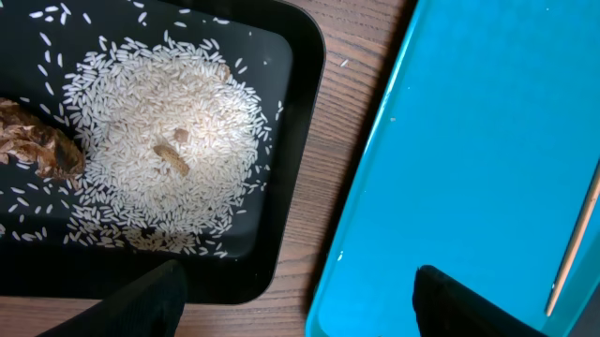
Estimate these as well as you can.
If the gripper moves 0.07 m in the direction it points, is it still short of the teal tray near column 482, row 153, or not?
[A] No
[B] Yes
-> [B]
Is the teal tray near column 482, row 153 further left than the gripper is?
[A] No
[B] Yes
-> [A]
Tell me whether the black tray near column 51, row 270 is left or right of the end effector.
[A] left
[B] right
-> [A]
If the end effector travels 0.1 m straight along where it's pointed, does it stop short of the black tray near column 51, row 270?
[A] No
[B] Yes
-> [A]
